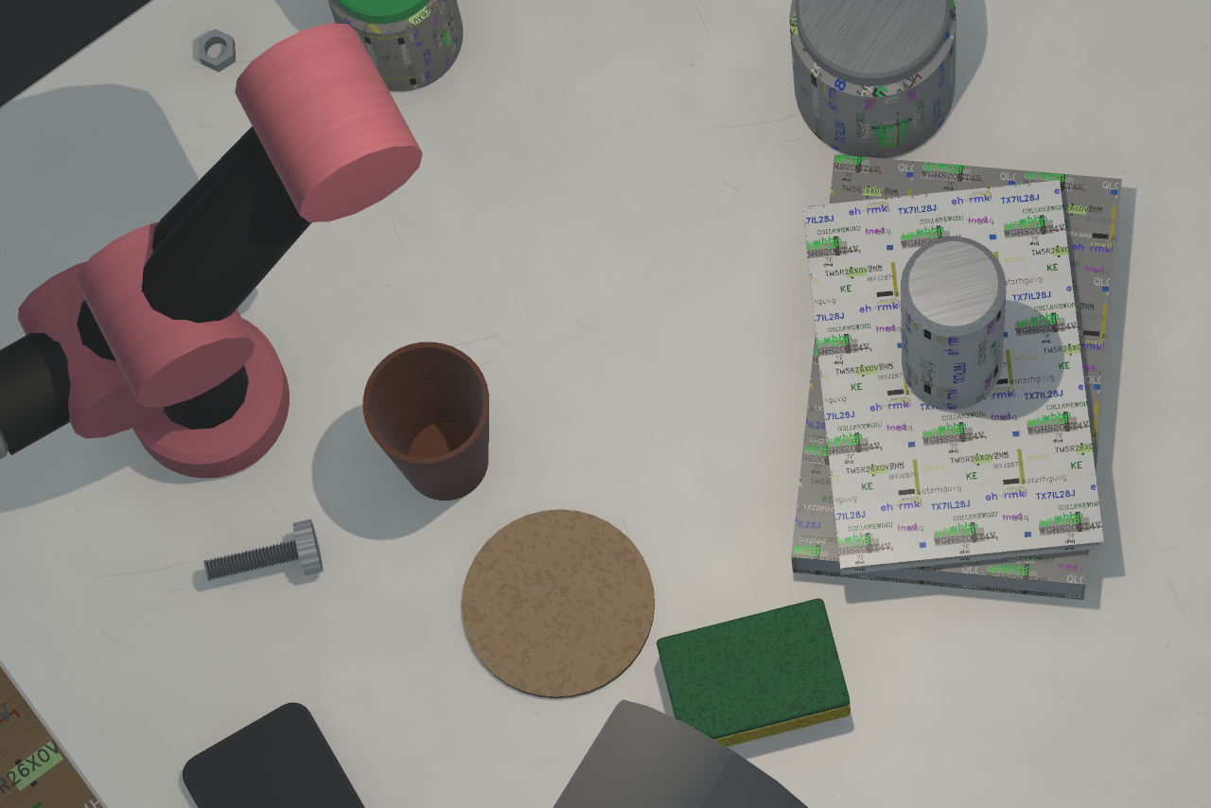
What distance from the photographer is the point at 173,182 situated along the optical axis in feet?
8.375

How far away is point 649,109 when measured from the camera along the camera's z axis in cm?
254.7

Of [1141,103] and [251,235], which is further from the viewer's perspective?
[1141,103]

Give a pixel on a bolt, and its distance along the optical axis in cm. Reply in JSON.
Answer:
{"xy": [272, 555], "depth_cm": 246.5}

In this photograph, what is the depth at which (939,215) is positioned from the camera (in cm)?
246.9

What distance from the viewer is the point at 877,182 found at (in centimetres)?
249.2

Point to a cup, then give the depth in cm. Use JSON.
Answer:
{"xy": [431, 417], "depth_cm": 248.9}

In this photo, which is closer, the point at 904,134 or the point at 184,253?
the point at 184,253

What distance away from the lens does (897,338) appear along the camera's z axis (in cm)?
245.1

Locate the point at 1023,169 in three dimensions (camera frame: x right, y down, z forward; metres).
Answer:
(0.229, -0.128, 2.522)

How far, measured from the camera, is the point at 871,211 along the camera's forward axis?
247.3 cm

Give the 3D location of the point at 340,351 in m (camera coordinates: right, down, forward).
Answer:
(-0.145, -0.029, 2.517)

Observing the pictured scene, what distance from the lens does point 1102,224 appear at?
2.477m

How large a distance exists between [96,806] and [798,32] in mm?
1082

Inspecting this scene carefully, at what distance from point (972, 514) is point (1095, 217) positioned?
0.183 m

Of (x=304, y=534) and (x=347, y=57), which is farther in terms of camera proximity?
(x=304, y=534)

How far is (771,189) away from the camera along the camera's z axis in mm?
2528

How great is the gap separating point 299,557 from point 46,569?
0.143 meters

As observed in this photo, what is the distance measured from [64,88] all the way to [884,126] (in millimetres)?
463
